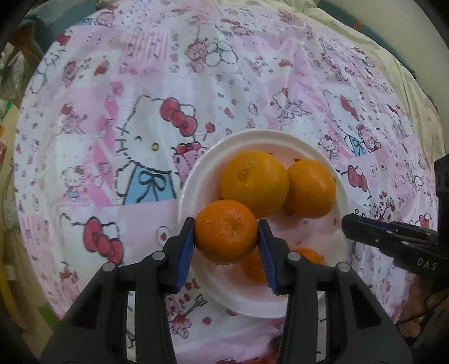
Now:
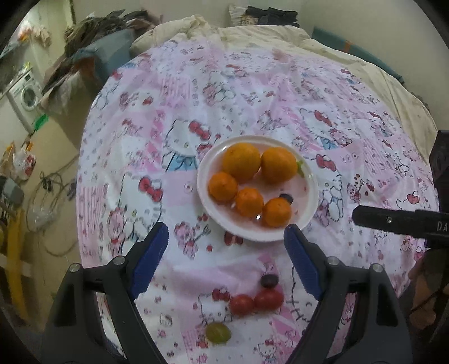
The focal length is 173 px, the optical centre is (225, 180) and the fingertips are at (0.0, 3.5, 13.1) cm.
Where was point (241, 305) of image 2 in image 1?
out of view
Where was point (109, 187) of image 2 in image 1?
[50, 230]
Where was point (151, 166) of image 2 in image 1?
[100, 193]
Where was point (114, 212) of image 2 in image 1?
[64, 276]
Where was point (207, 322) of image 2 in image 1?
out of view
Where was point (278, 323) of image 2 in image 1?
out of view
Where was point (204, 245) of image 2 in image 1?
[200, 319]
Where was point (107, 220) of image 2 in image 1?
[60, 283]
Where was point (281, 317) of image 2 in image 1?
out of view
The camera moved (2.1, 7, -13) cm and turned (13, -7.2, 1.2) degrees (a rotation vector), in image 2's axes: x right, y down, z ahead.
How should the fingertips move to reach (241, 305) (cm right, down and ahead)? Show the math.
In image 1: out of view, so can't triangulate
Depth by eye: about 16.6 cm
Right of the camera: about 1.9 cm
Down from the camera: about 15.0 cm
Offset = (right, down, depth) - fingertips = (1.9, 15.0, 16.6) - (0.0, 3.5, 13.1) = (1.9, 11.5, 3.5) cm
If I closed now, would that point be between the fingertips? no
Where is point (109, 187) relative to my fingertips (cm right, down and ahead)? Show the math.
In image 1: (50, 230)
Lens distortion: too large to triangulate
Depth by eye: about 24.3 cm
Right of the camera: about -19.5 cm
Down from the camera: about 1.3 cm
Offset = (right, down, depth) - fingertips = (-19.5, 1.3, 24.3) - (0.0, 3.5, 13.1) = (-19.5, -2.2, 11.2) cm
If I closed now, would that point be between the fingertips? no
